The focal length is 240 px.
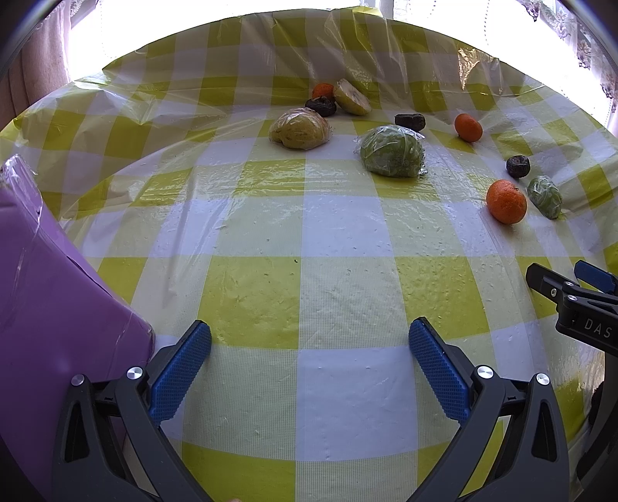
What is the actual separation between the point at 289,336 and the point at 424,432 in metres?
0.087

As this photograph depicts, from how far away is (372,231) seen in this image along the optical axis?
157 mm

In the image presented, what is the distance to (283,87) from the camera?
30.2 centimetres

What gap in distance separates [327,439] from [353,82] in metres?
0.419

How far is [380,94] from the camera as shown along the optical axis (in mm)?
309

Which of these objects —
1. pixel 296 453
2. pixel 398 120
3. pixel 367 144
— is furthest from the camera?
pixel 398 120

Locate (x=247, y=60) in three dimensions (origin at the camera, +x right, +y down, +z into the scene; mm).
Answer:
(-97, -303, 266)

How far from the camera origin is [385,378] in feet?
0.332

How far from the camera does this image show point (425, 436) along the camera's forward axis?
3.18 inches

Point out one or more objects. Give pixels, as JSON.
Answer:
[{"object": "purple box", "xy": [46, 294]}]

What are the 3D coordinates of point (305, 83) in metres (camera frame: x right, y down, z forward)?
(-0.008, -0.272, 0.301)

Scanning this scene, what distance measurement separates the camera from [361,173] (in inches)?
7.80

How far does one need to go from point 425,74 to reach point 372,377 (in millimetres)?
428

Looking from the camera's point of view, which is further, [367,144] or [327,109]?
[327,109]

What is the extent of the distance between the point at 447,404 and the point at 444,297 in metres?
0.075

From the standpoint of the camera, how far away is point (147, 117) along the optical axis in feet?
0.741

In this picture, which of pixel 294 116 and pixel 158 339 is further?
pixel 294 116

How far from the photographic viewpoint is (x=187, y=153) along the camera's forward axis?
232 mm
